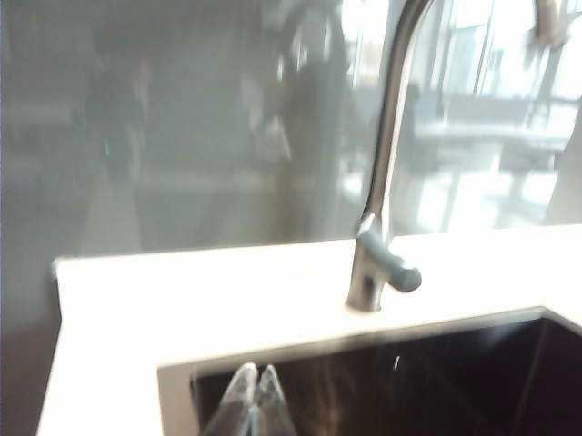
Query: closer one? the point at column 518, row 161 / the point at column 51, row 238
a: the point at column 51, row 238 b: the point at column 518, row 161
Result: a
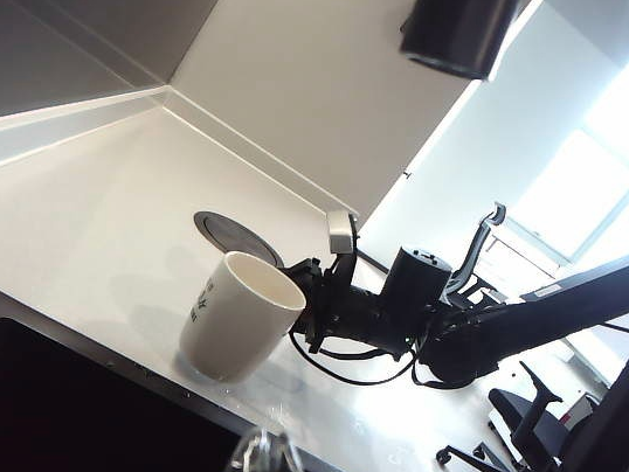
Query: closer one? the round steel cover at column 235, row 236 / the point at column 398, row 443
a: the point at column 398, row 443 b: the round steel cover at column 235, row 236
Result: a
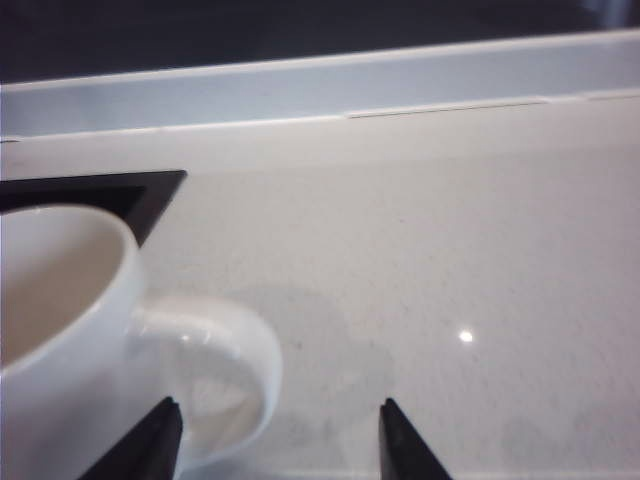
Query: closer one? the pale speckled stone countertop at column 449, row 260 / the raised back ledge at column 400, row 75
a: the pale speckled stone countertop b: the raised back ledge
Result: a
